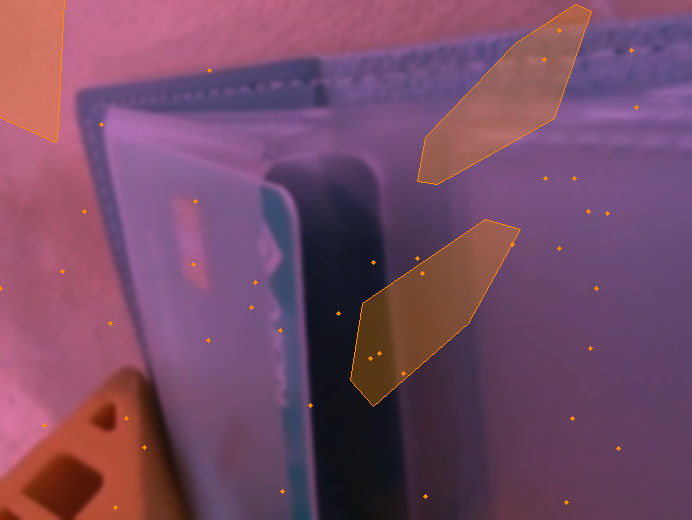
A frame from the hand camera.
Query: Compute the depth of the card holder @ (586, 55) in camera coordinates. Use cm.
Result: 6.6 centimetres
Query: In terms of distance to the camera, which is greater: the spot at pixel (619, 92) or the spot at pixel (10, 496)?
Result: the spot at pixel (10, 496)
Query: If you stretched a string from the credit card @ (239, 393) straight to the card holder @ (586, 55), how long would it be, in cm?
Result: 5.3 centimetres
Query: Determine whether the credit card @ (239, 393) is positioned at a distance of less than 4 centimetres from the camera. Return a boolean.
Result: false
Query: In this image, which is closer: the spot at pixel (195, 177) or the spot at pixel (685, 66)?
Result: the spot at pixel (685, 66)
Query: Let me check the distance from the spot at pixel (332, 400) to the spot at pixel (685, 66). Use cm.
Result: 4.8 centimetres
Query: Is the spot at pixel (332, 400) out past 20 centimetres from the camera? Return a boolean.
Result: false
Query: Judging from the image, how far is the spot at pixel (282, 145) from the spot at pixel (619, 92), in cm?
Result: 3.1 centimetres
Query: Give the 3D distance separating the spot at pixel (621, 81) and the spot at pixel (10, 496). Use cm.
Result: 10.0 centimetres
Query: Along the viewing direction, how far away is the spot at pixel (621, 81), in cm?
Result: 6.3 centimetres
